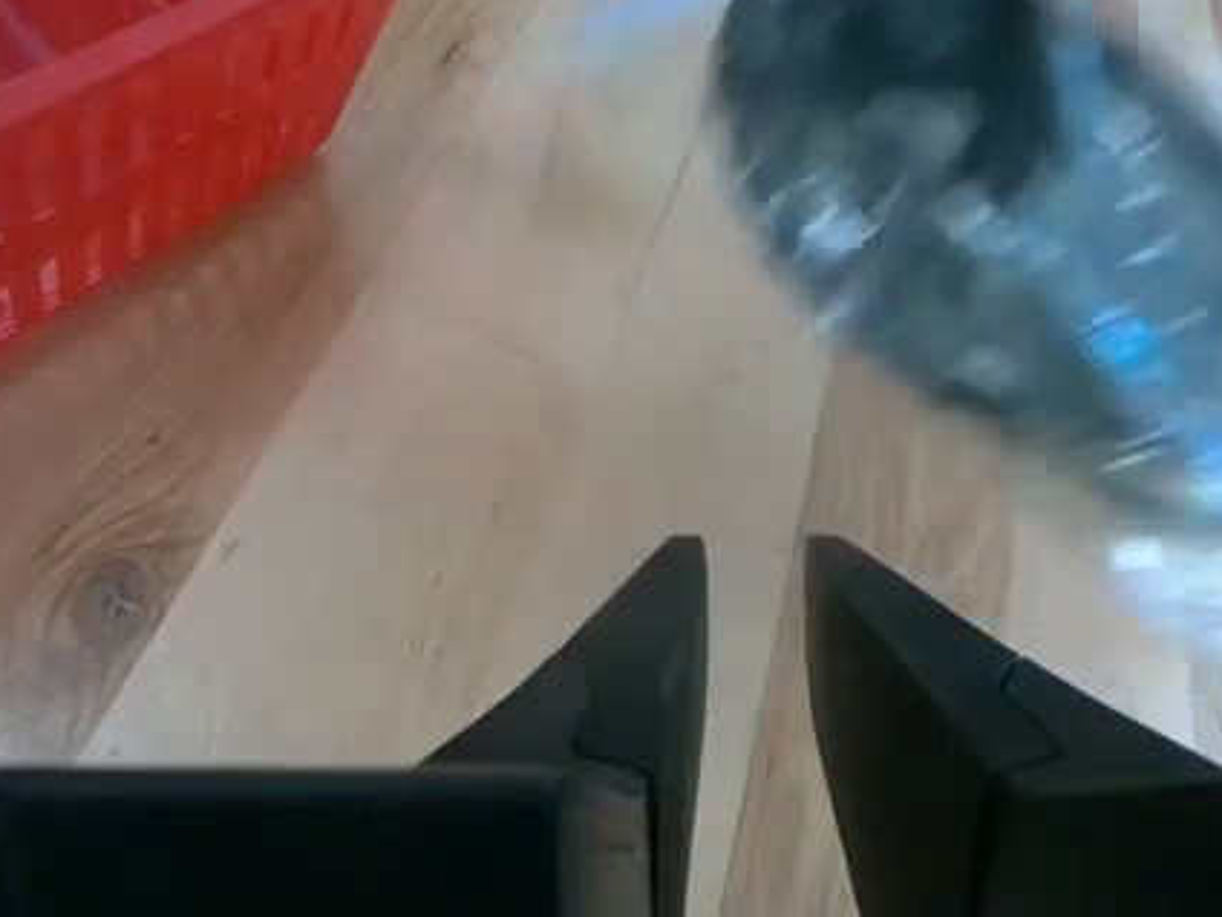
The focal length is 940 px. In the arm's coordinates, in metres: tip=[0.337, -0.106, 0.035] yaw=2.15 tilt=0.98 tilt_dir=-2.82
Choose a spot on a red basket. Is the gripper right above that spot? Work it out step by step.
Red basket: at (85, 142)
Where the gripper would land: (641, 683)
Offset right in the image ≈ -0.084 m
Offset up in the image ≈ 0.038 m
Image right, in the arm's axes = (cos(yaw), sin(yaw)) = (cos(2.15), sin(2.15)) = (-0.547, 0.837)
Image up, in the arm's axes = (-sin(yaw), cos(yaw)) = (-0.837, -0.547)
Move = offset right × image right + offset up × image up = -0.084 × (-0.547, 0.837) + 0.038 × (-0.837, -0.547) = (0.014, -0.091) m
New position = tip + move = (0.337, -0.106) + (0.014, -0.091) = (0.351, -0.197) m
Length of the move = √(0.014² + (-0.091)²) = 0.092 m
Lined up (within 0.02 m)? 0.092 ≥ 0.02, so no
